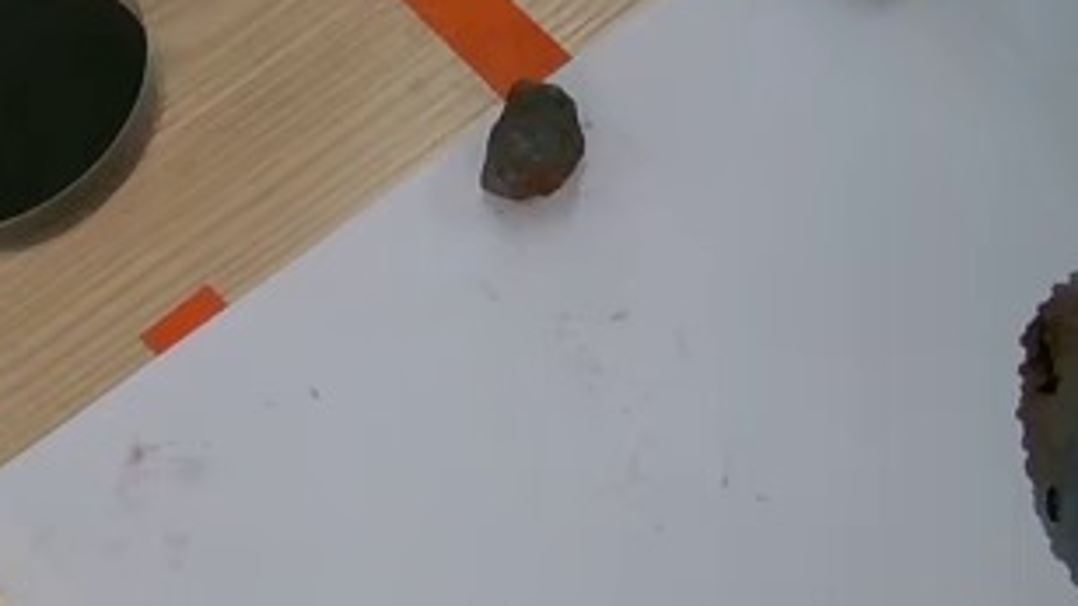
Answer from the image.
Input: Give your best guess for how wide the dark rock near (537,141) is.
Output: 2.1 centimetres
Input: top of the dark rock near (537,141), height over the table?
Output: 2.1 centimetres
